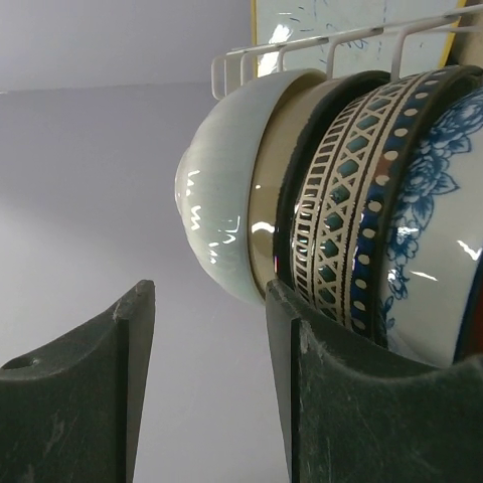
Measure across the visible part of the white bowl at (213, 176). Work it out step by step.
True span ≈ 8.6 cm
Opposite edges: (209, 275), (263, 76)
Span in pixels = √((263 − 209)² + (275 − 76)²) = 206 px
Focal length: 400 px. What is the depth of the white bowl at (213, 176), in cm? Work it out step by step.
Depth = focal length × true span / span in pixels = 400 × 8.6 / 206 = 16.7 cm
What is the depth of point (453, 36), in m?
0.347
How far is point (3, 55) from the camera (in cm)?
59.5
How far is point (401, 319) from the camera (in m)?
0.103
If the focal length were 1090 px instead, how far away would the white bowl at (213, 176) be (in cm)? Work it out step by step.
Depth = focal length × true span / span in pixels = 1090 × 8.6 / 206 = 45.5 cm
